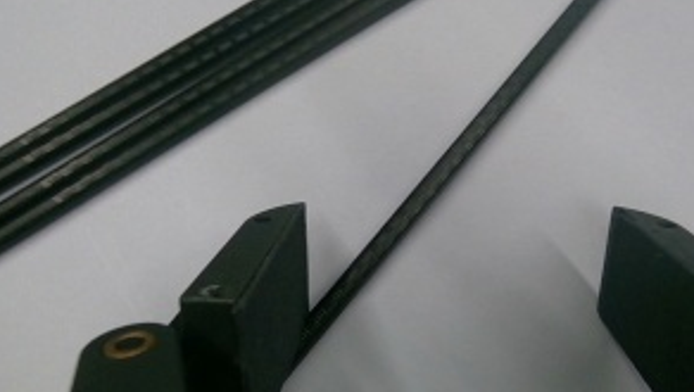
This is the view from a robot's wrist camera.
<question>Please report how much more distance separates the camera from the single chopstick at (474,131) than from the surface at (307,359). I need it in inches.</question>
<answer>I'd say 1.0 in.</answer>
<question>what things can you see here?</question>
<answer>thin dark sticks, gripper fingers, a pale surface</answer>
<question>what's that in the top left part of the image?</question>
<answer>it's a group of thin dark sticks, like chopsticks, lying next to each other.</answer>
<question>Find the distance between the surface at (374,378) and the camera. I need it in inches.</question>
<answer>4.0 in.</answer>
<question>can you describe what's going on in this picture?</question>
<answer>a dark two-fingered gripper is open over a plain pale surface. one thin dark stick runs diagonally away from near the left finger, and a bunch of similar sticks lies side by side at the upper left.</answer>
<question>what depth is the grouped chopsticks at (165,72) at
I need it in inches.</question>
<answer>5.3 in.</answer>
